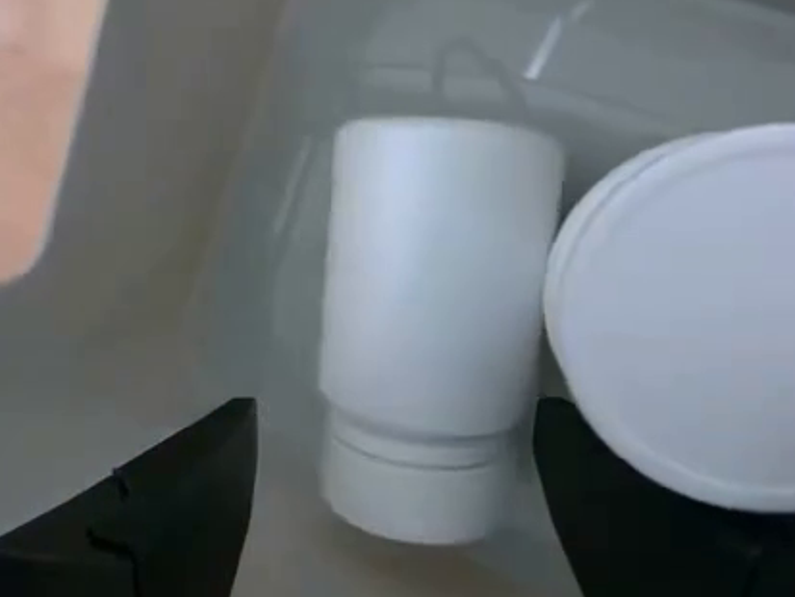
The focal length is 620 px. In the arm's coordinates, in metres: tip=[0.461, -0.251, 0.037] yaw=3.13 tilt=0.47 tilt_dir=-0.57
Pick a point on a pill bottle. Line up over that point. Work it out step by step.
Pill bottle: pixel (437, 332)
Spot straight below the gripper: (394, 418)
Gap right in the picture ≈ 0.012 m
Gap up in the picture ≈ 0.018 m
Picture right, in the arm's axes = (cos(yaw), sin(yaw)) = (cos(3.13), sin(3.13)) = (-1.000, 0.012)
Picture up, in the arm's axes = (-sin(yaw), cos(yaw)) = (-0.012, -1.000)
Move = gap right × picture right + gap up × picture up = 0.012 × (-1.000, 0.012) + 0.018 × (-0.012, -1.000) = (-0.012, -0.018) m
New position = tip + move = (0.461, -0.251) + (-0.012, -0.018) = (0.449, -0.269) m
Length of the move = √((-0.012)² + (-0.018)²) = 0.022 m
Lined up already (within 0.02 m)? 0.022 ≥ 0.02, so no
